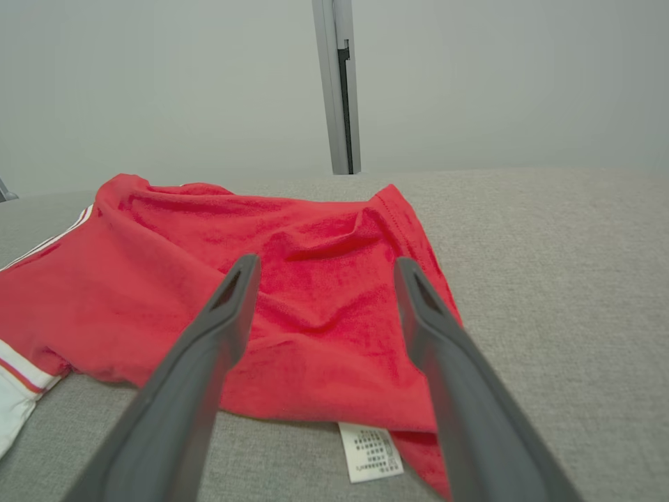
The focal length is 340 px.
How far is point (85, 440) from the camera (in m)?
0.184
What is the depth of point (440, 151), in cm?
69.8
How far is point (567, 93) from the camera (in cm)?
59.6
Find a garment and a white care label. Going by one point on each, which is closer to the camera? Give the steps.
Garment: at (189, 279), depth ≈ 24.3 cm
White care label: at (371, 450), depth ≈ 16.3 cm
Comparison: 16.3 < 24.3
Closer: white care label
